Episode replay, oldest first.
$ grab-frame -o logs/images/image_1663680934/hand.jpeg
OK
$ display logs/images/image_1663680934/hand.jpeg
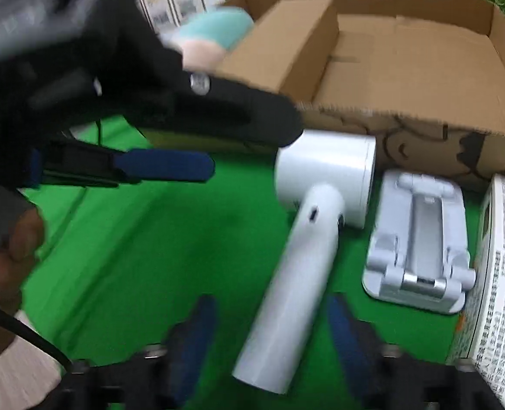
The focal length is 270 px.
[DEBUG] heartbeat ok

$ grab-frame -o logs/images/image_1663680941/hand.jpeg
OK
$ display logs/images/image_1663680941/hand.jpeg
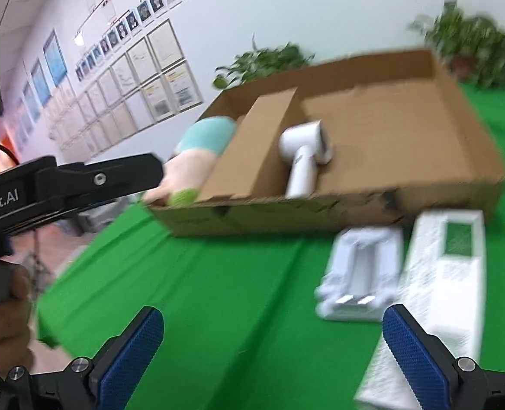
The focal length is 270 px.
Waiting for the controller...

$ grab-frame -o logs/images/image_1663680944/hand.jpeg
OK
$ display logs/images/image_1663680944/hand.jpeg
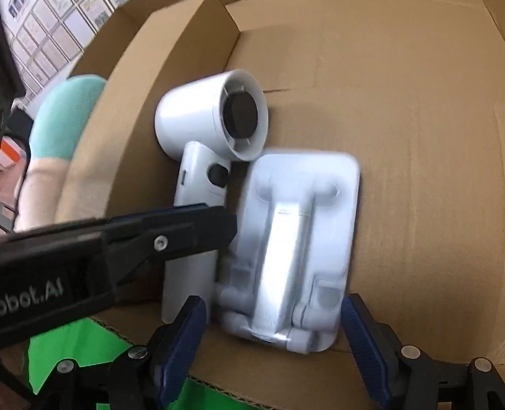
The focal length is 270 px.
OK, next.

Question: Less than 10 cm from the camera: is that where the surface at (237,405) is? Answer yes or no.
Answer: No.

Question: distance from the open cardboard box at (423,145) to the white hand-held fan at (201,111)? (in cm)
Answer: Approx. 13.1 cm.

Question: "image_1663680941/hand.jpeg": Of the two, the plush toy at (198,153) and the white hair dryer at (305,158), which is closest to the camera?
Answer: The white hair dryer.

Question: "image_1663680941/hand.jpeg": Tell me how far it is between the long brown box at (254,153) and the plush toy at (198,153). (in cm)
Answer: Approx. 8.9 cm.

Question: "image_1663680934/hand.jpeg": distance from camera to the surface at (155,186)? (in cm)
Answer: Approx. 25.1 cm.

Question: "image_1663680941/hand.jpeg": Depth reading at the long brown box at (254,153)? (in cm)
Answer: Approx. 35.6 cm.

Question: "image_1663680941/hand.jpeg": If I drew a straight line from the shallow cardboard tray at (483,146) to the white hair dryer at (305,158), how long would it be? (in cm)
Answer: Approx. 22.5 cm.

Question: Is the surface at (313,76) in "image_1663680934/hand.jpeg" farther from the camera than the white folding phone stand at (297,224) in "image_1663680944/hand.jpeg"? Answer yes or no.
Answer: Yes.

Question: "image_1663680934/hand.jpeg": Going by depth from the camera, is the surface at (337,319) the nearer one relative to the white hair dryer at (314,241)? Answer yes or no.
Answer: Yes.

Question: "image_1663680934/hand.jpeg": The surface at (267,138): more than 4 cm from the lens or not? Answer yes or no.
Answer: Yes.

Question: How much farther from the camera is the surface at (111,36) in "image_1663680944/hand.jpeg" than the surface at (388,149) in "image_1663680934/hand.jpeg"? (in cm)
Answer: 9.8 cm.

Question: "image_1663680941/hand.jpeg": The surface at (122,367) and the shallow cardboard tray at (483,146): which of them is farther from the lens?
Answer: The shallow cardboard tray at (483,146).

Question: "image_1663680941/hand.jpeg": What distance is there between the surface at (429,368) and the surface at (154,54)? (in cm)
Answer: Approx. 219.7 cm.

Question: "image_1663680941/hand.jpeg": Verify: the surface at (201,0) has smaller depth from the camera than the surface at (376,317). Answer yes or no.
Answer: No.

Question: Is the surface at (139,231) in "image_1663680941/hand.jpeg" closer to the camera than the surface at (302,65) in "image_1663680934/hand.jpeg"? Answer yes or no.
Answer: No.

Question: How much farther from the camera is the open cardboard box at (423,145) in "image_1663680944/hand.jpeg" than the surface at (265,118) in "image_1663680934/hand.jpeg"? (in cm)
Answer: 6.3 cm.

